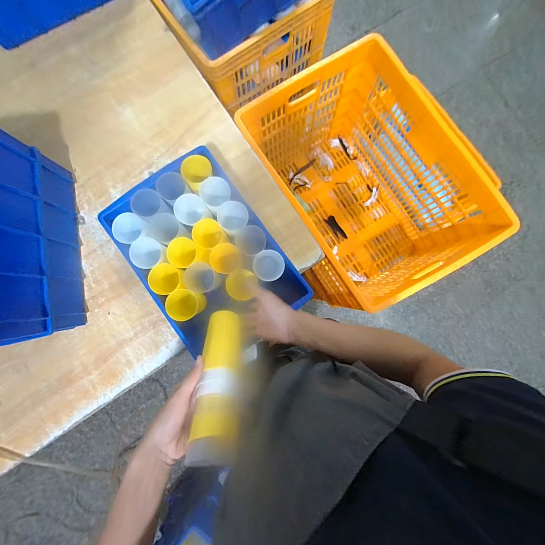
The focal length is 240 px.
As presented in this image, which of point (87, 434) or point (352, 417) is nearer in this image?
point (352, 417)

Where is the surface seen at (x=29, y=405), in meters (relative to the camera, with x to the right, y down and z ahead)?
(-0.556, 0.304, 0.539)

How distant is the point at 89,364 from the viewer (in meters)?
0.550

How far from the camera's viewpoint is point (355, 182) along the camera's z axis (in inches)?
38.55

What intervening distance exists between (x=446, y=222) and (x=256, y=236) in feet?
2.201

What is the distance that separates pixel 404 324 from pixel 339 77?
1.189 metres

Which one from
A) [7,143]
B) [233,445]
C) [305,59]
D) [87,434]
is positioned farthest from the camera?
[87,434]

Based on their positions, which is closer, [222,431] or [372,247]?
[222,431]

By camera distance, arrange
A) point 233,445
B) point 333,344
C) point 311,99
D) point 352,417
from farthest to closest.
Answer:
1. point 311,99
2. point 333,344
3. point 233,445
4. point 352,417

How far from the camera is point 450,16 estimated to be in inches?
53.09

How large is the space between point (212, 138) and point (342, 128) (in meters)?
0.586

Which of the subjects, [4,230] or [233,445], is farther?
[4,230]

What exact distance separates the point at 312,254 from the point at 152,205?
1.227 ft

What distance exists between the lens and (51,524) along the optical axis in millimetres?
1135

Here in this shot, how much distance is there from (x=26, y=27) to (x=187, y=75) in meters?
0.414

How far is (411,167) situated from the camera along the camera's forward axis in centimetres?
77.5

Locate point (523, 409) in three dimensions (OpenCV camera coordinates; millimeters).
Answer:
(215, 117, 202)

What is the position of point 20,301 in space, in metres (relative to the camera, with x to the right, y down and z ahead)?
(-0.446, 0.051, 0.418)

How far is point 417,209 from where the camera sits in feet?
2.810

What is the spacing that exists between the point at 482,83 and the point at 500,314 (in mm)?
1290

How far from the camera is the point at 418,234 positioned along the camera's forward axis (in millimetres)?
902

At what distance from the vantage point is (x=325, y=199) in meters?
0.981

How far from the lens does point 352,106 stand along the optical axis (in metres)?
0.832
